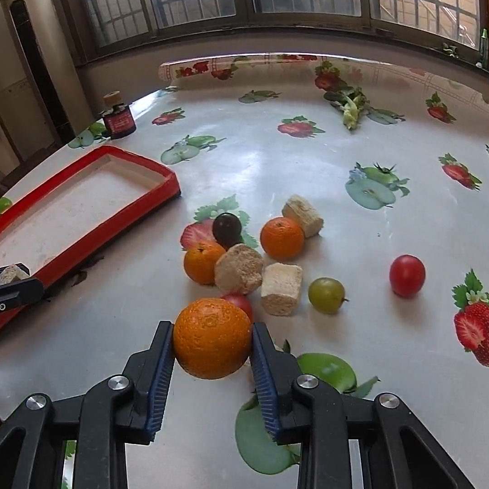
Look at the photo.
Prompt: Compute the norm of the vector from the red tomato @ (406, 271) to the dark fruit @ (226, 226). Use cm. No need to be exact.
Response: That's roughly 16 cm.

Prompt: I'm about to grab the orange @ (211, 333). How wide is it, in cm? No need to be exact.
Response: About 3 cm.

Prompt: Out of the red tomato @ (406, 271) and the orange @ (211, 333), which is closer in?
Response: I'd say the orange.

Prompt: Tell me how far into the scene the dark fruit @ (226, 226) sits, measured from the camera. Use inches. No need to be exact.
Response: Looks like 10 in.

